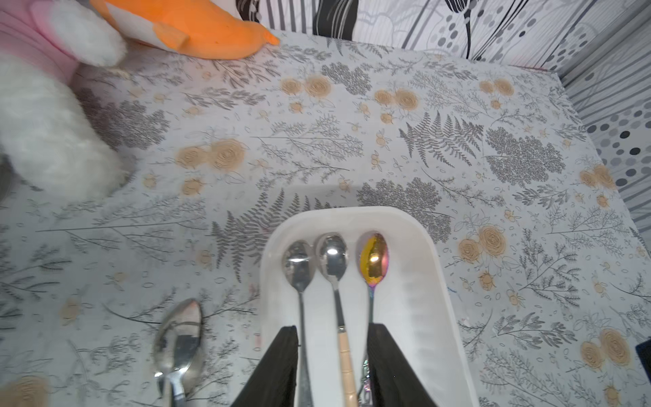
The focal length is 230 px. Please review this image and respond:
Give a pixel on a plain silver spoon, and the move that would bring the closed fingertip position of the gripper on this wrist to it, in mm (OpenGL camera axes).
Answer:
(298, 255), offset (-32, 2, -139)

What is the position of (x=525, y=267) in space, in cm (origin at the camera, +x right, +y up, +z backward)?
(25.7, -7.7, -30.2)

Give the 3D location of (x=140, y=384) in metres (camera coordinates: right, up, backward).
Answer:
(-0.165, -0.146, -0.199)

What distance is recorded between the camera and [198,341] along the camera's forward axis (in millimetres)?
216

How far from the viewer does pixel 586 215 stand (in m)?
0.35

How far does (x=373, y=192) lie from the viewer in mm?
304

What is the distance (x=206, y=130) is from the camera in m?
0.29

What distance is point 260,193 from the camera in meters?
0.28

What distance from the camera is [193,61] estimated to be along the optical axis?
329 mm

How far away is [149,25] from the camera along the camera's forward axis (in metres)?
0.27

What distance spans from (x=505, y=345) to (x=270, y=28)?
0.54m

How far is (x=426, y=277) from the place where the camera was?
228 mm

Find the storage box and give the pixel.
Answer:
(352, 212)

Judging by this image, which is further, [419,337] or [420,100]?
[420,100]

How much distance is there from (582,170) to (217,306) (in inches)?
22.83

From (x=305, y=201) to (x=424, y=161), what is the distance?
0.609 ft

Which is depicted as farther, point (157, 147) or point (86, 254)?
point (157, 147)

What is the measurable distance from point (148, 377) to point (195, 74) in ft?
1.11

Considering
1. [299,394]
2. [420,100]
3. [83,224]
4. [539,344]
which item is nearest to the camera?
[299,394]

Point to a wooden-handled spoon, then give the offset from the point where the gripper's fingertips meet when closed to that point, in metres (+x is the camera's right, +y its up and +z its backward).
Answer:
(333, 255), offset (0.004, 0.000, -0.147)
